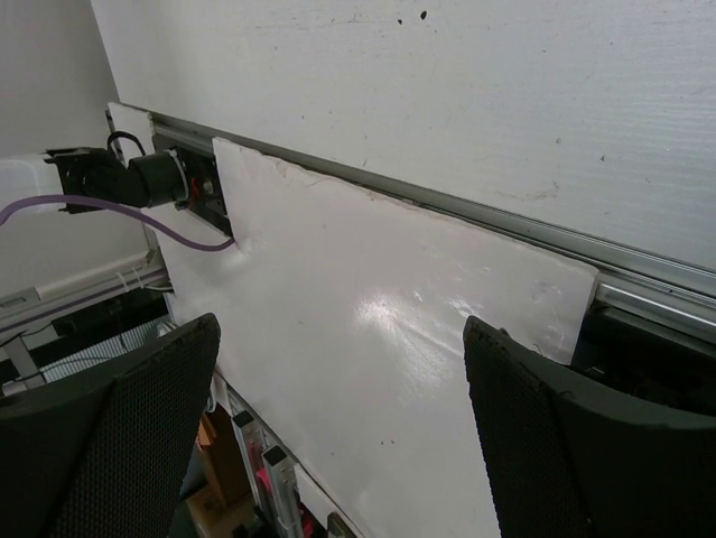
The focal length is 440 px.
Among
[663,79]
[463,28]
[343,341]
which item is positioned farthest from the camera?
[343,341]

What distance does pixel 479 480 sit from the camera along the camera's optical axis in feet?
1.095

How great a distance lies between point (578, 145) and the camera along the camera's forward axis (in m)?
0.193

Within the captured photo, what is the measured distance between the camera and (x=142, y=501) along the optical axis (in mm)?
97

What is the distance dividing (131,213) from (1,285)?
42.4 centimetres

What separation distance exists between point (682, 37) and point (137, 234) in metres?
0.903

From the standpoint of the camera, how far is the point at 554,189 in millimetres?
210

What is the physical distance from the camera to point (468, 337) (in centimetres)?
14.2

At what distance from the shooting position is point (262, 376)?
2.161ft

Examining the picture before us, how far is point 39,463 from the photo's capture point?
65mm

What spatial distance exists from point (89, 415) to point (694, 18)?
212mm

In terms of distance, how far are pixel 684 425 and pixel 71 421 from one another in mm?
94

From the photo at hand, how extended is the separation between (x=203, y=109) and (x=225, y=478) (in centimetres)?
424.2

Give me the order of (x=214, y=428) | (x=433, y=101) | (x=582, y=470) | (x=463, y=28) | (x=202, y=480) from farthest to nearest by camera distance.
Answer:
(x=202, y=480) → (x=214, y=428) → (x=433, y=101) → (x=463, y=28) → (x=582, y=470)

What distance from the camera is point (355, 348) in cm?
40.5

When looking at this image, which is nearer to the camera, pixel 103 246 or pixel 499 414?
pixel 499 414

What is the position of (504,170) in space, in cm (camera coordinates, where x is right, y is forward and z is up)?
(7.6, 22.6, 5.1)

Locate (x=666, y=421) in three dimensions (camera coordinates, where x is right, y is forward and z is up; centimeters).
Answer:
(4.4, 6.2, -2.2)

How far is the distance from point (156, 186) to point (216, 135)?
0.105 metres

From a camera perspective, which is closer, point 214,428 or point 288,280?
point 288,280

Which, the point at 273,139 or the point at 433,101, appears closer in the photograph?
the point at 433,101

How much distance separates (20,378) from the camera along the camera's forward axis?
823 millimetres

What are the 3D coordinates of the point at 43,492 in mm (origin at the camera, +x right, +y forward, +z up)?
(-48, 66, -34)
